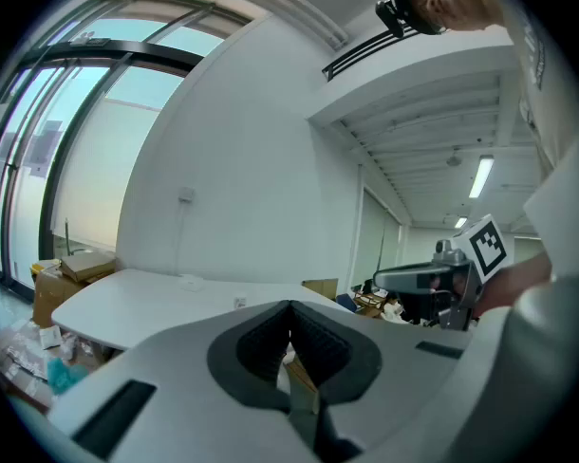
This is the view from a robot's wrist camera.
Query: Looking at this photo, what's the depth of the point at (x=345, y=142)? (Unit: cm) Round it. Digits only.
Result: 161
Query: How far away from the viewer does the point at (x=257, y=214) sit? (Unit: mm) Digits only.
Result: 1041
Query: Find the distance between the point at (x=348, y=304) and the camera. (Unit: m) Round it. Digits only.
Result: 1.54
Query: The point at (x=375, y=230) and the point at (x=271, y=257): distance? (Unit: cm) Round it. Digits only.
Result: 256
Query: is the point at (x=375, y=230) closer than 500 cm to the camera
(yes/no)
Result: Yes
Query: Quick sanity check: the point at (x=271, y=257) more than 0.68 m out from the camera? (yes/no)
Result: Yes
